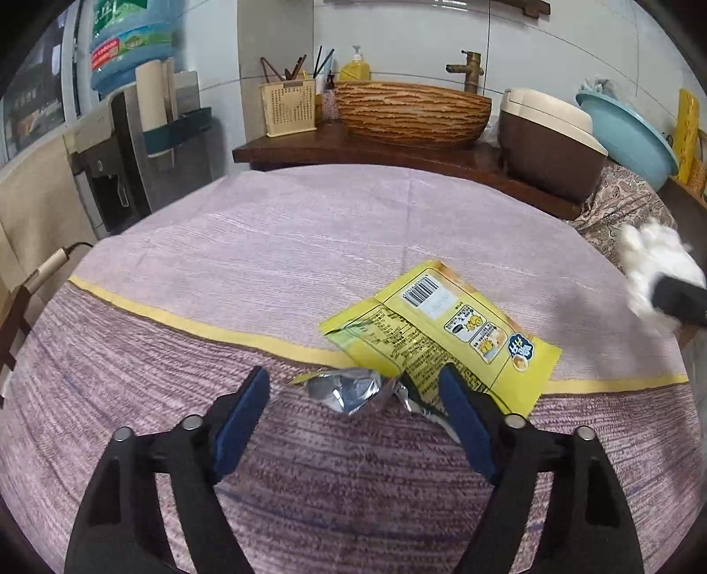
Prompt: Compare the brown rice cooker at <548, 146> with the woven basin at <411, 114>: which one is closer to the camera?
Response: the brown rice cooker

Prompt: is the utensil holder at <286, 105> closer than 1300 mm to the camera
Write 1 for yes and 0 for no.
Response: 1

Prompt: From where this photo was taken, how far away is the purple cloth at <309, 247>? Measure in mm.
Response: 220 mm

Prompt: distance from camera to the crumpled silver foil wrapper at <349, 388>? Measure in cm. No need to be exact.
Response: 12 cm

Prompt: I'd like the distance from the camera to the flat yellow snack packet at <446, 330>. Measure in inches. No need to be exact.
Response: 6 in

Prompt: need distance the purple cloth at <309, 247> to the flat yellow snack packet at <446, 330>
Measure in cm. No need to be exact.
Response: 13 cm

